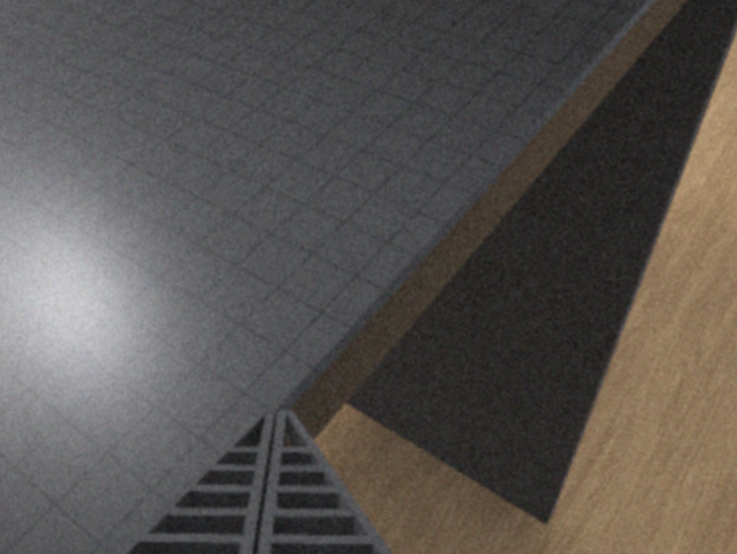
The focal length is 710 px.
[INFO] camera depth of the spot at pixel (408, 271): 9 in
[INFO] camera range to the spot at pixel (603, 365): 29 in
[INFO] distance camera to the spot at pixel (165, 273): 9 in
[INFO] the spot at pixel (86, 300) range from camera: 8 in
